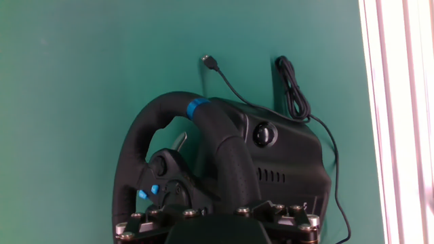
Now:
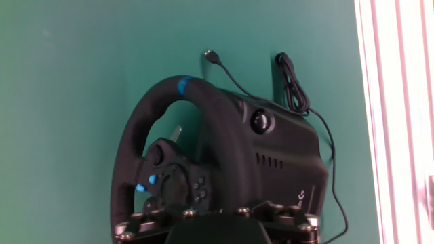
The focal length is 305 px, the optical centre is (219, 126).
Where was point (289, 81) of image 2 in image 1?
[290, 86]
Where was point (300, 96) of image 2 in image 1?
[300, 102]
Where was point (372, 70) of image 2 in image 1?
[378, 68]
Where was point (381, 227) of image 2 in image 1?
[385, 229]
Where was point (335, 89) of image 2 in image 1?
[337, 90]
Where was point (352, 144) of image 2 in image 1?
[355, 146]
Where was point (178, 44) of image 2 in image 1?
[172, 48]
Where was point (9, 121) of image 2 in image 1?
out of view
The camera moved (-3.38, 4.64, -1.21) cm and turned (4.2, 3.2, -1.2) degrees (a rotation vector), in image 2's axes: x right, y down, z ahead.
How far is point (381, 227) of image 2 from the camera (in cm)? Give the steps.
In image 1: (385, 229)
Lens distortion: small
With the camera's turn undone = (385, 229) rotated by (-4.2, -3.2, 1.2) degrees = (365, 255)
Parallax in y = 255 − 227 = 28 px
Pixels from centre = 255 − 126 = 129 px
Depth = (focal length × move down − pixels from centre × move ahead) ÷ parallax = (305 × 4.64 − 129 × (-1.21)) ÷ 28 = (1415.2 − (-156.09)) ÷ 28 = 1571.29 ÷ 28 = 56.1 cm
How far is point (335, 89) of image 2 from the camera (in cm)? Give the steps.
In image 1: (337, 90)
Lens distortion: small
With the camera's turn undone = (337, 90) rotated by (-4.2, -3.2, 1.2) degrees = (318, 115)
Parallax in y = 115 − 89 = 26 px
Pixels from centre = 115 − 126 = -11 px
Depth = (focal length × move down − pixels from centre × move ahead) ÷ parallax = (305 × 4.64 − (-11) × (-1.21)) ÷ 26 = (1415.2 − 13.31) ÷ 26 = 1401.89 ÷ 26 = 53.9 cm
